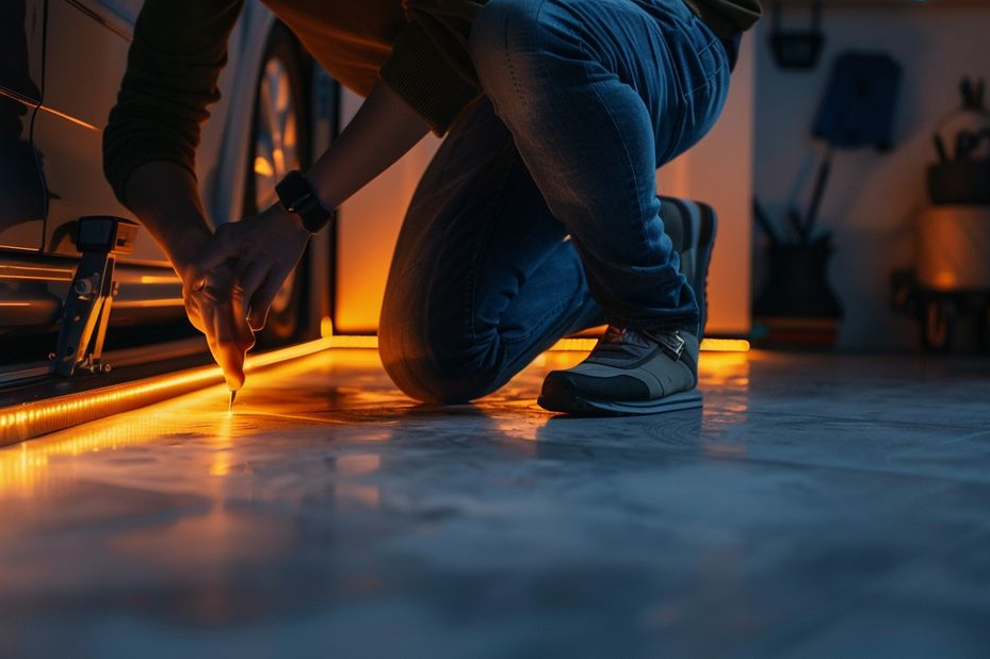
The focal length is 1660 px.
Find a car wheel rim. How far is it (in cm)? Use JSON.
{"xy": [276, 147], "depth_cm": 303.0}
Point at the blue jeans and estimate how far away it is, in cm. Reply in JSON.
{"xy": [551, 187], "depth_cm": 187.4}
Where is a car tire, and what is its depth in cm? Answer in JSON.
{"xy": [280, 160], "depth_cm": 306.1}
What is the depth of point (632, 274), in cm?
191.3
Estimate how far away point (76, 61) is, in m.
2.056
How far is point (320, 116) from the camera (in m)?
3.427
